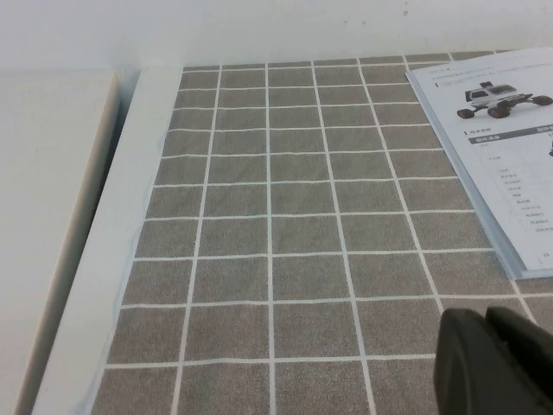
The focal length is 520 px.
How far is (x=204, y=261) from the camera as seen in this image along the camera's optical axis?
34.9 cm

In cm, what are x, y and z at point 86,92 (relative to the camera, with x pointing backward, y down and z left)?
(-52.9, -12.3, 18.8)

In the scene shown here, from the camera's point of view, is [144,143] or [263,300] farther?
[144,143]

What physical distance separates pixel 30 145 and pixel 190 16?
210 millimetres

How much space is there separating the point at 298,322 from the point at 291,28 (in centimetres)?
36.5

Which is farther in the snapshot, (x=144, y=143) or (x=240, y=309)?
(x=144, y=143)

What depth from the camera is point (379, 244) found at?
0.357 metres

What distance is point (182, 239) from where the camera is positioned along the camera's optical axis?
36.6cm

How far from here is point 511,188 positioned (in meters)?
0.402

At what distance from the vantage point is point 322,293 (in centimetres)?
32.4

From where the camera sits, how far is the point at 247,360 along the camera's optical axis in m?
0.289

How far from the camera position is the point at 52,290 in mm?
334

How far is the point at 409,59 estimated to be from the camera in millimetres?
583

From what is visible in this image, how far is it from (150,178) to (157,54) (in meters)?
0.205

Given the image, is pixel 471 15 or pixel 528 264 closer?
pixel 528 264

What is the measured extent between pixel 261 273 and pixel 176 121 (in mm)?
214

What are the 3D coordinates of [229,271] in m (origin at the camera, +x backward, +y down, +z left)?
(-0.341, 0.037, 0.029)

